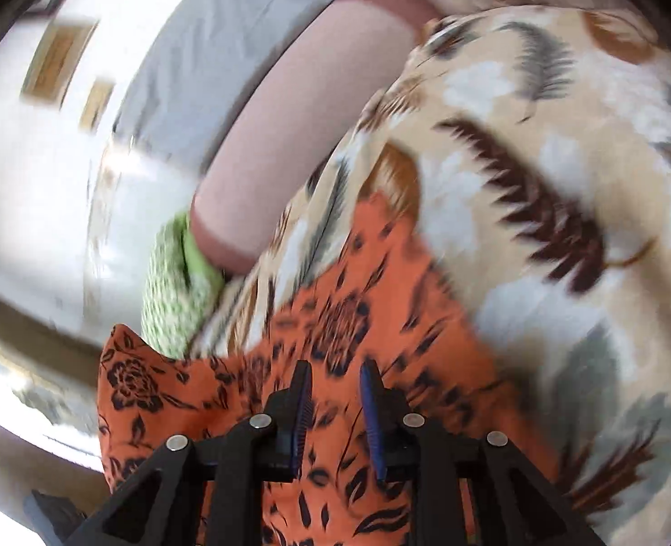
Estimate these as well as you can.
What's the straight distance from the bed at <482, 257> over to the spot at pixel <451, 179>? [centimeters] Tell me briefly. -> ~9.1 cm
What's the straight distance from the spot at pixel <497, 457> over to the spot at pixel <179, 447>? [centimeters] Tell me briefly. -> ~9.4 cm
What's the straight distance from the spot at pixel <245, 184> over to the spot at pixel <549, 183>? [centimeters] Tell me briefly. -> ~54.4 cm
